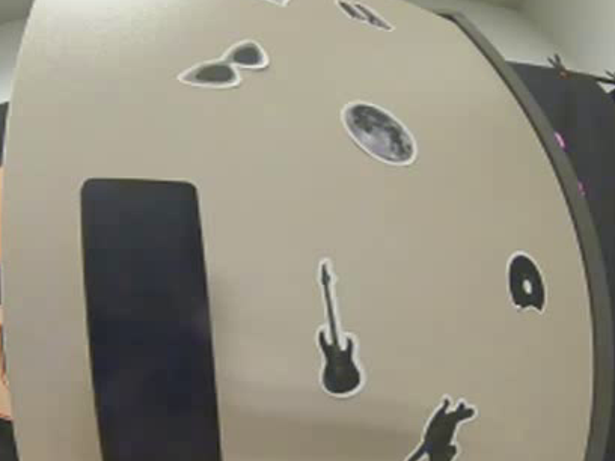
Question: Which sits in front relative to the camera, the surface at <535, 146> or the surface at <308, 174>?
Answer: The surface at <308, 174>.

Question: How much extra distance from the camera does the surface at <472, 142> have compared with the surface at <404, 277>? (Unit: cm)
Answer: About 6.5 cm.

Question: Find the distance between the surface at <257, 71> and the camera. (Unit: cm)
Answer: About 21.4 cm.

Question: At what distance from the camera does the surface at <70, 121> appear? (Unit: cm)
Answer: About 15.9 cm.

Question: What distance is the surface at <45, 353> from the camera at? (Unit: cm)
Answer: About 12.3 cm.

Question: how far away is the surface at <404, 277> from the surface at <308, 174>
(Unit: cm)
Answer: About 6.5 cm.

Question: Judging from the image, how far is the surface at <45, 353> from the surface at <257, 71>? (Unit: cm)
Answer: About 16.6 cm.

